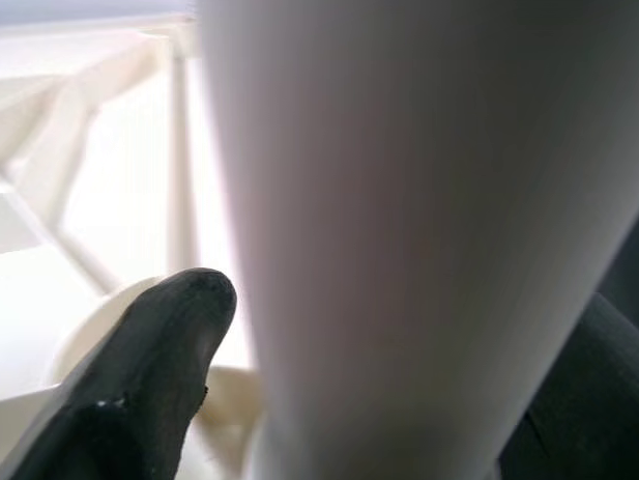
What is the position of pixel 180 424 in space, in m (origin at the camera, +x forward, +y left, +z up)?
(0.068, 0.023, -0.030)

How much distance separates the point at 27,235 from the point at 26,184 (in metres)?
0.037

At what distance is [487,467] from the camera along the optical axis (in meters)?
0.072

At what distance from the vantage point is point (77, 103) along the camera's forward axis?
0.254 metres

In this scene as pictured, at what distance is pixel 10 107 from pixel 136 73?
3.35 inches

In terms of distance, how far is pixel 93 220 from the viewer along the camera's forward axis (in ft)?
0.579

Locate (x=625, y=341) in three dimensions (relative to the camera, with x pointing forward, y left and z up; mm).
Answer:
(65, -47, -16)

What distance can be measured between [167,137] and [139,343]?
0.602 ft

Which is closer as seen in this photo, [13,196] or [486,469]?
[486,469]

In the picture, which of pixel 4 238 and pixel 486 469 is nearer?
pixel 486 469

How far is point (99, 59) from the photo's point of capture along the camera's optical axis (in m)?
0.314

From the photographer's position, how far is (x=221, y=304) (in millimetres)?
90

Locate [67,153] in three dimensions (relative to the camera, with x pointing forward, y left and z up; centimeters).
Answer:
(21.3, 12.9, 4.4)

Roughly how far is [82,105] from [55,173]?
7.7cm

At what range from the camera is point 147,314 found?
7.0 centimetres

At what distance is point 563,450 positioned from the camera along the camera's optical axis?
67 millimetres

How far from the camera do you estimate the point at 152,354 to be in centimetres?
6.5

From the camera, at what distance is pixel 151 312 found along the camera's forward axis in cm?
7.1

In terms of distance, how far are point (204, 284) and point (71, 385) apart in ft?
0.109
